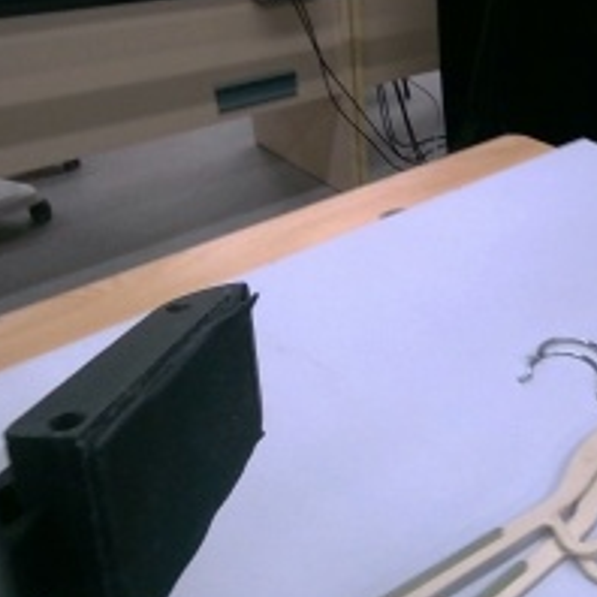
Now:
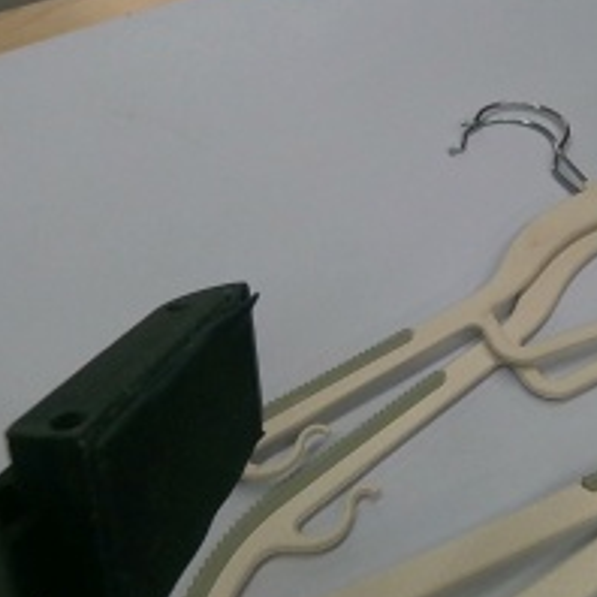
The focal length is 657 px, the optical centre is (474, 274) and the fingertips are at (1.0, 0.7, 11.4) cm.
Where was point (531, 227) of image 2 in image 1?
[584, 445]
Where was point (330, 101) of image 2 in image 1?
[426, 335]
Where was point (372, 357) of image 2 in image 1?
[475, 549]
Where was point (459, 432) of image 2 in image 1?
out of view
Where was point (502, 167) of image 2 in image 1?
[559, 393]
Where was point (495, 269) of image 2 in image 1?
[559, 480]
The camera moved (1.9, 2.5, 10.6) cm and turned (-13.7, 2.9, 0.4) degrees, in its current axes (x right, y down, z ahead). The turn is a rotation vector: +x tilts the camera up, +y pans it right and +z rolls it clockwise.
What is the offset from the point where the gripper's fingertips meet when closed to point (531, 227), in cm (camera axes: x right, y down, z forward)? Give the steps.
In image 1: (584, 445)
Lens distortion: small
Without the rotation = (584, 445) rotated by (13.7, -2.9, -0.4) degrees = (548, 283)
Shift in y = 283 - 227 = 56 px
Pixels from centre = 283 - 274 = 9 px
Depth = (focal length × move down - pixels from centre × move ahead) / shift = (657 × 2.5 - 9 × 10.6) / 56 = (1642.5 - 95.4) / 56 = 1547.1 / 56 = 27.6 cm
Right of the camera = (x - centre x) × depth / focal length = (531 - 474) × 27.6 / 657 = 2.4 cm
Down from the camera = (y - centre y) × depth / focal length = (227 - 274) × 27.6 / 657 = -2.0 cm
Offset = (right, down, depth) - fingertips = (2.4, -2.0, 27.6) - (1.0, 0.7, 11.4) = (1.4, -2.7, 16.2) cm
Would closing now pinch that exact spot? no
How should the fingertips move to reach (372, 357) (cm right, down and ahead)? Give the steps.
In image 1: (475, 549)
Lens distortion: small
Without the rotation = (475, 549) rotated by (13.7, -2.9, -0.4) degrees = (444, 378)
Shift in x = 444 - 372 = 72 px
Pixels from centre = 444 - 474 = -30 px
Depth = (focal length × move right - pixels from centre × move ahead) / shift = (657 × 1.9 - (-30) × 10.6) / 72 = (1248.3 - (-318)) / 72 = 1566.3 / 72 = 21.8 cm
Right of the camera = (x - centre x) × depth / focal length = (372 - 474) × 21.8 / 657 = -3.4 cm
Down from the camera = (y - centre y) × depth / focal length = (357 - 274) × 21.8 / 657 = 2.8 cm
Offset = (right, down, depth) - fingertips = (-3.4, 2.8, 21.8) - (1.0, 0.7, 11.4) = (-4.4, 2.1, 10.4) cm
Would closing now pinch that exact spot? no
